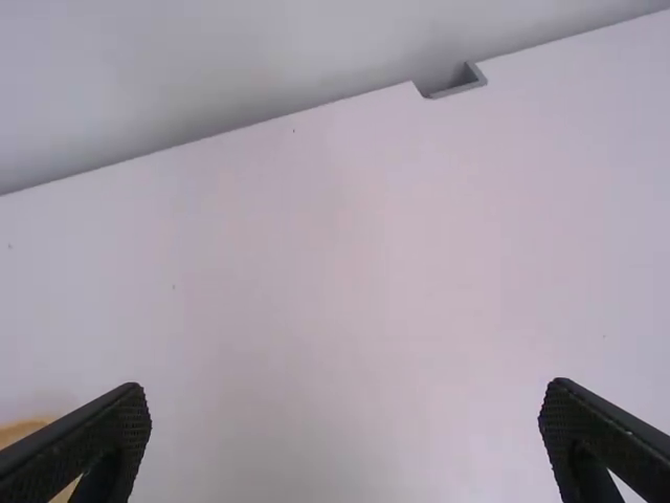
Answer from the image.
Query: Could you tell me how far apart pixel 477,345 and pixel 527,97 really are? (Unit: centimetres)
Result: About 24.1 centimetres apart.
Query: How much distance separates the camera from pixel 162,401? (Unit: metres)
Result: 0.254 metres or so.
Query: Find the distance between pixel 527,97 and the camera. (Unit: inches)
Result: I'd say 14.6 inches.
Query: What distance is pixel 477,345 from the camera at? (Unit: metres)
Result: Somewhere near 0.267 metres.
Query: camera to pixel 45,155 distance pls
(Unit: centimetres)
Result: It's roughly 34.0 centimetres from the lens.
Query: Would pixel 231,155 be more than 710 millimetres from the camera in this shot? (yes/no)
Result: No
